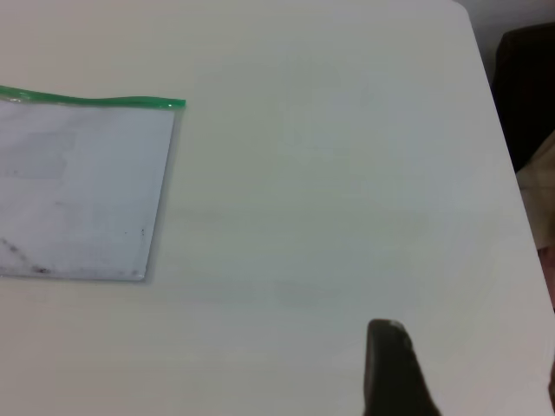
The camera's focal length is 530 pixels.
Out of the bag located at <82, 185> and point <267, 358>, closest to the camera is point <267, 358>.
Point <79, 47> sits 0.676 meters from the camera.
From the bag located at <82, 185> to point <24, 345> it is 0.173 meters.
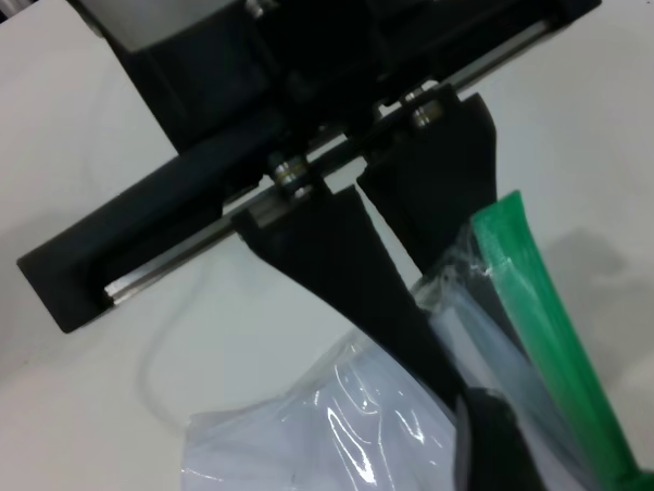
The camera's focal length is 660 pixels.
Out of point <653, 315> and point <203, 255>, closest to the camera is point <653, 315>.
Point <631, 354> sits 0.257 meters from the camera.
From point <201, 190> to point <348, 302> it is 0.038 meters.
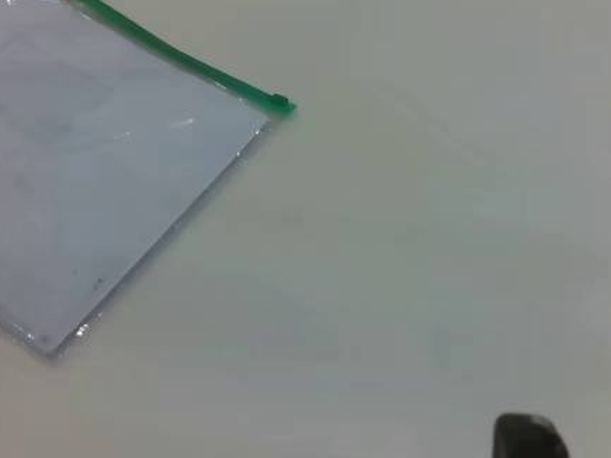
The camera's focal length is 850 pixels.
Out of point <592, 70> and point <499, 349>, closest to the camera is point <499, 349>.
Point <408, 301> sits 0.522 meters from the camera.
From point <592, 70> to the bag located at <58, 163> it is 0.381 meters.
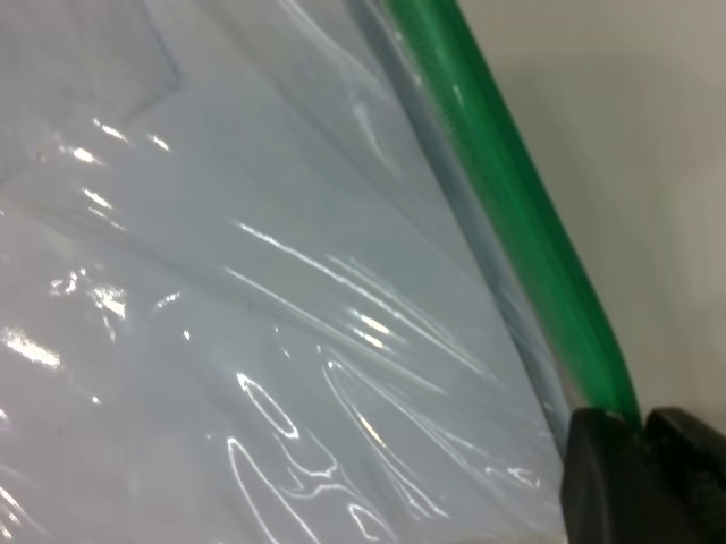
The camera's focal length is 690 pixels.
Point <642, 297> sits 0.168 meters from the camera.
From point <642, 245> to point <669, 189> it is 0.015 meters.
